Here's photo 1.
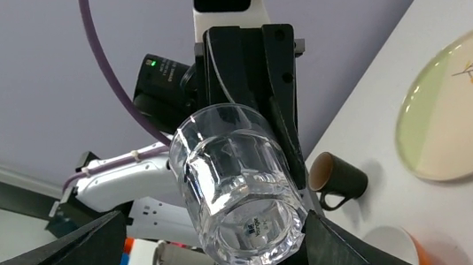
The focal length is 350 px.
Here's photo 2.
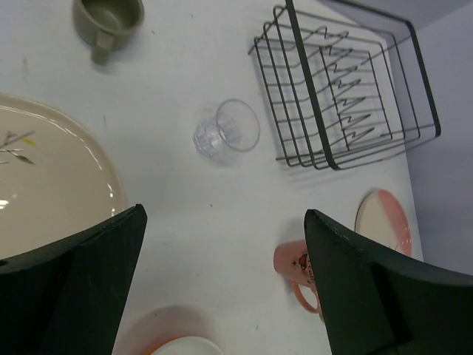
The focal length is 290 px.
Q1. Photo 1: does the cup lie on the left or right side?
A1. right

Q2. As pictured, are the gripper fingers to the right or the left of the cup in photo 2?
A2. right

